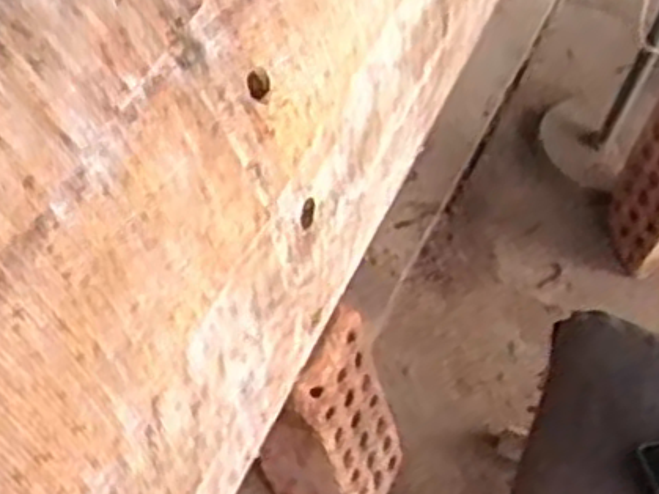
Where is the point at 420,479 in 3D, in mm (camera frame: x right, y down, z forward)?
(92, 235, 1012)

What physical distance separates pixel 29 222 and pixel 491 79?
3.460ft

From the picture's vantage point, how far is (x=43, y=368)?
0.393m

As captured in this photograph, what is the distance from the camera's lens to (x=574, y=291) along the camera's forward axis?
1.223 m

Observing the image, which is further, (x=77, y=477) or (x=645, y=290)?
(x=645, y=290)

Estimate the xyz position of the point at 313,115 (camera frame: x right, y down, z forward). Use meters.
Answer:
(-0.009, -0.072, 0.557)

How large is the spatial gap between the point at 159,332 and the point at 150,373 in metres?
0.019

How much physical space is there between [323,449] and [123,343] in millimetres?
478

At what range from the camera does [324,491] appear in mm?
920

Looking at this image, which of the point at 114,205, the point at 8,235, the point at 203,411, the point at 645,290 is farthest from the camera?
the point at 645,290

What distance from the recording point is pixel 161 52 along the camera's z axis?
45.7cm

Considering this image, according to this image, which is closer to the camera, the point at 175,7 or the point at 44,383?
the point at 44,383

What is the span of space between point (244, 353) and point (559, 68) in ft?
3.581

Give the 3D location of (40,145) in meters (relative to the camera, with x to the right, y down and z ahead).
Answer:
(-0.116, -0.040, 0.403)

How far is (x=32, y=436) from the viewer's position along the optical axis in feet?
1.269

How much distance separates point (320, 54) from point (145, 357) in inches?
8.16

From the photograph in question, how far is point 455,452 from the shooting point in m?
1.055

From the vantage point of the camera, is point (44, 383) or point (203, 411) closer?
point (44, 383)

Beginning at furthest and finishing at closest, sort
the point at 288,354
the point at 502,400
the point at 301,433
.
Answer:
the point at 502,400
the point at 301,433
the point at 288,354

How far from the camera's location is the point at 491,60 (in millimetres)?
1389

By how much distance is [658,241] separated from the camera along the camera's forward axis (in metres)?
1.192

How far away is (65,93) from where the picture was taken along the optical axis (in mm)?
416

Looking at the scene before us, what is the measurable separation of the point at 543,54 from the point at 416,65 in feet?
2.945
